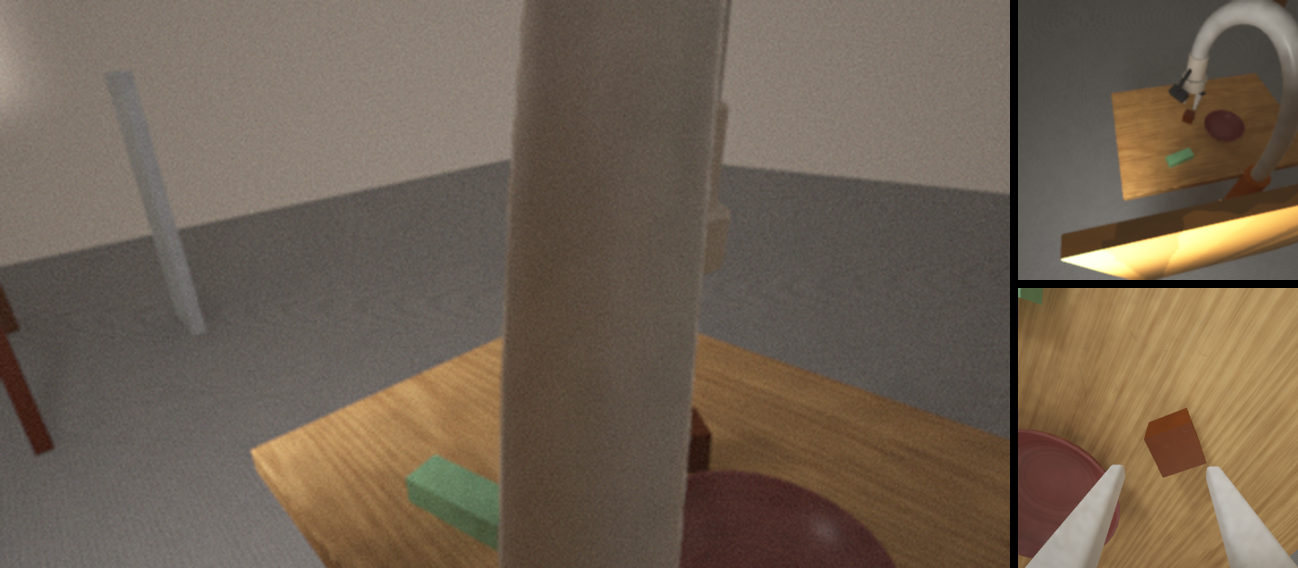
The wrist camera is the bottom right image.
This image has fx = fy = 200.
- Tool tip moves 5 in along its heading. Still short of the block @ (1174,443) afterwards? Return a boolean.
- False
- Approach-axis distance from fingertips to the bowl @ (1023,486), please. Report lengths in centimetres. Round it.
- 10 cm.
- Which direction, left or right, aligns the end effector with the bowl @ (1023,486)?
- Left.
